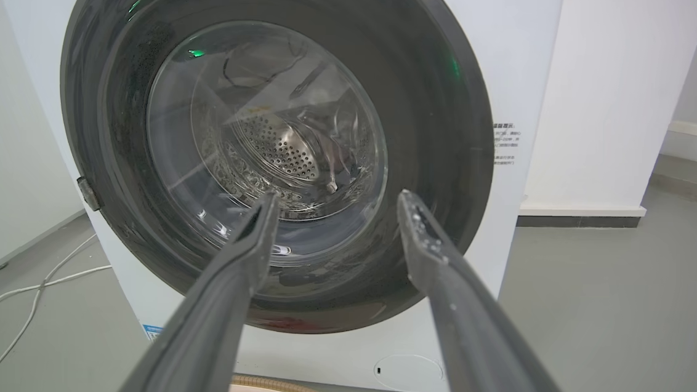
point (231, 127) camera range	39.1 centimeters.
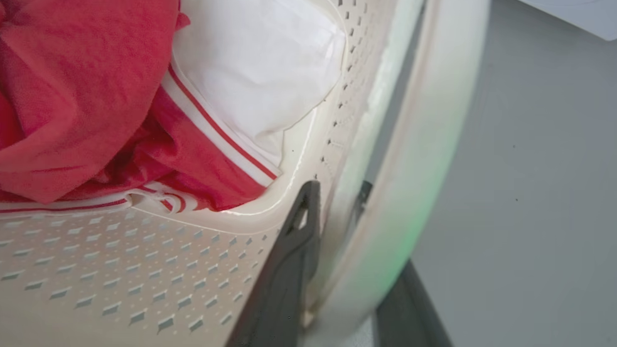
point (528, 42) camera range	32.0 centimeters.
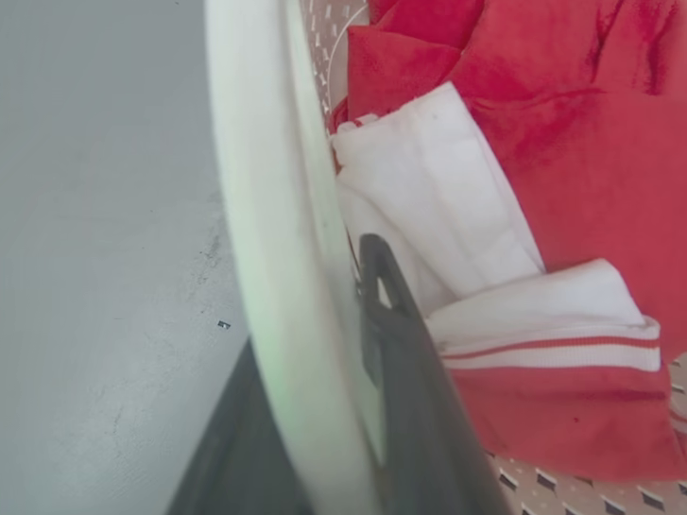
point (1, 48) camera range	36.6 centimeters.
